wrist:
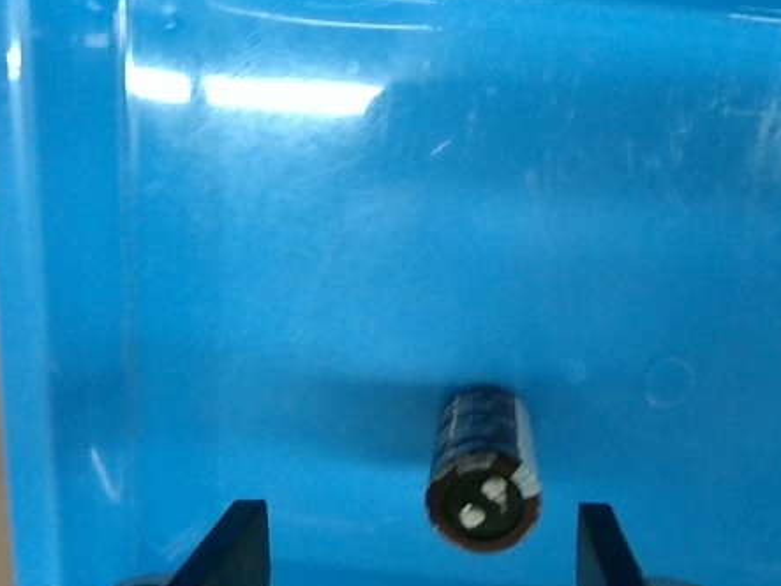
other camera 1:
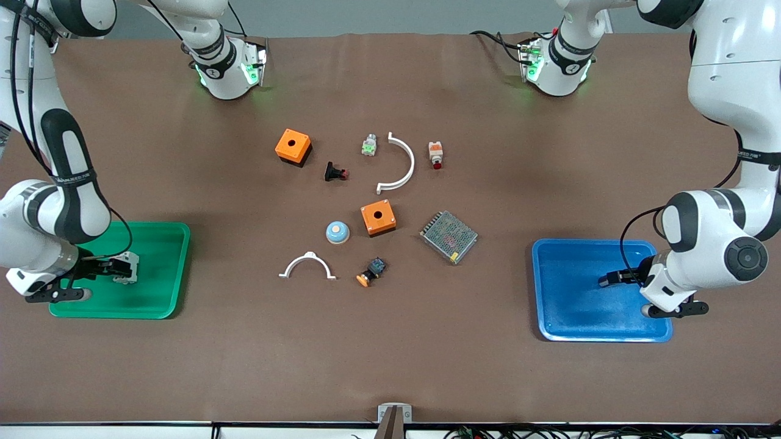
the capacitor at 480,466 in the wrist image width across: 2.8 centimetres.
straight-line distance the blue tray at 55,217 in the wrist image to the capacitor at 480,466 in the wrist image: 13.3 centimetres.
